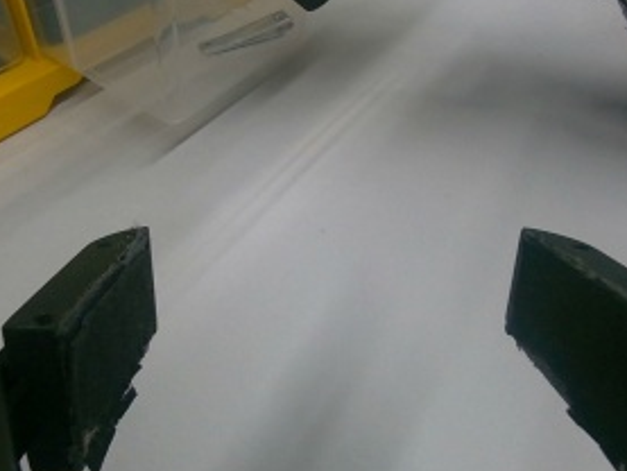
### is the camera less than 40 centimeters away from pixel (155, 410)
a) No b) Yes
b)

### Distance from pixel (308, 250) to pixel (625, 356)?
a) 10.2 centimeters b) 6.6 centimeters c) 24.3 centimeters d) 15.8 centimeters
d)

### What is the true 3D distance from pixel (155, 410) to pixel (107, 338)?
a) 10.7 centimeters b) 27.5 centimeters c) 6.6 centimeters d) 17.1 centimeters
a)

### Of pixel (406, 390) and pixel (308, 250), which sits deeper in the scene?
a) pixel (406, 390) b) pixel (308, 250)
b)

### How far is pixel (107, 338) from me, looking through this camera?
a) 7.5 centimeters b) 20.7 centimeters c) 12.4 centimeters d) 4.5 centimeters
a)

